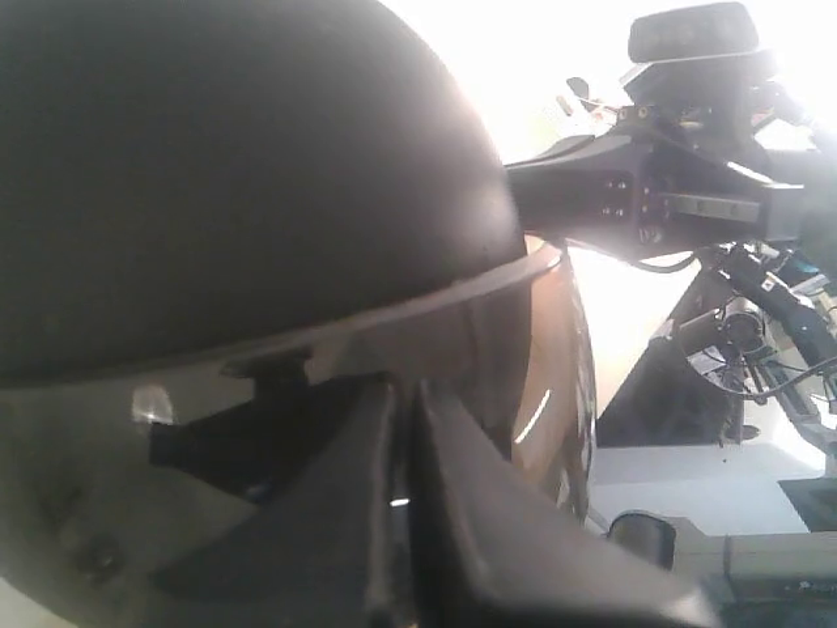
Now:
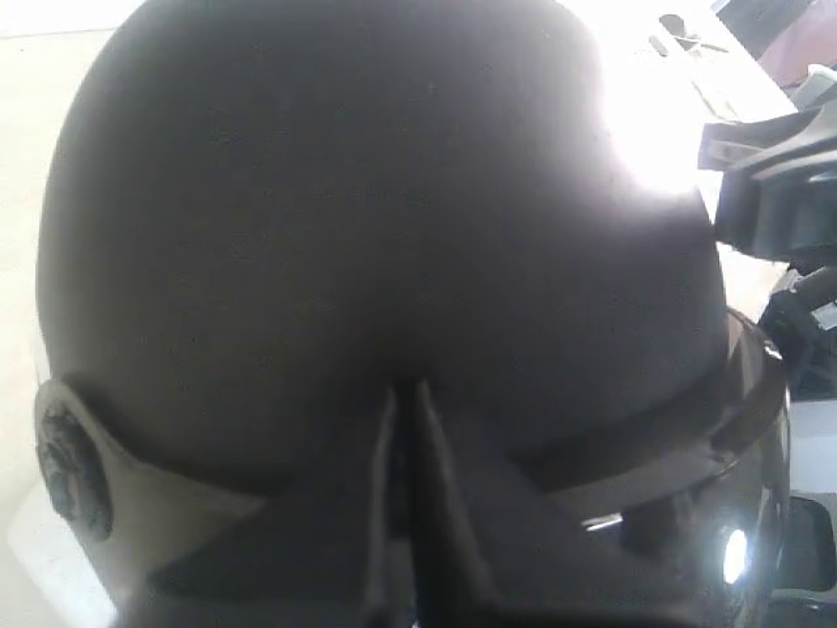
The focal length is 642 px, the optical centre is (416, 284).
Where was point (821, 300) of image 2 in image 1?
[695, 348]
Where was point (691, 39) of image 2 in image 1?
[594, 102]
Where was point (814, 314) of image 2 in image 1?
[689, 359]
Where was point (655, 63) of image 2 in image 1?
[560, 120]
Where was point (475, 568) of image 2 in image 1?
on the gripper
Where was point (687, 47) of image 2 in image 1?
[590, 109]
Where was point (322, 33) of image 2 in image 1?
out of view
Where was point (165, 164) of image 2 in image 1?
out of view
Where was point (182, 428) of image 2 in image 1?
out of view
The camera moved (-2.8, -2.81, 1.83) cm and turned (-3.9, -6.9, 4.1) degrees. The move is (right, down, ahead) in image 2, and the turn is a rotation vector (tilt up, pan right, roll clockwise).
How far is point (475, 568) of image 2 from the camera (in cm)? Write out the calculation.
Same point in image 1: it moves with the camera, so can't triangulate
Depth by eye ≈ 6.0 cm
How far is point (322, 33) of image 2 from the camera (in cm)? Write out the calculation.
Same point in image 1: out of view, so can't triangulate
Depth by eye ≈ 12.3 cm
